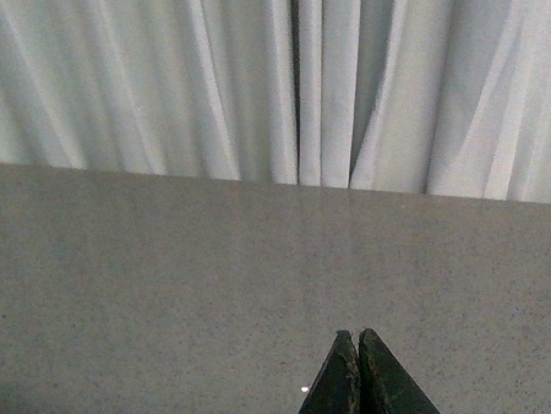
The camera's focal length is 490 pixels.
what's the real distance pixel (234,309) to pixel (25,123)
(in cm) Approximately 53.2 centimeters.
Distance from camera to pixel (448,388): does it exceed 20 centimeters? Yep.
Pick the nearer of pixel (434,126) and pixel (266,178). Pixel (434,126).
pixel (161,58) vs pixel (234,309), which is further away Pixel (161,58).
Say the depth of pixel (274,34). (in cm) Approximately 58.0 centimeters.
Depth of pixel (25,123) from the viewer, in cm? Approximately 80.0 centimeters.
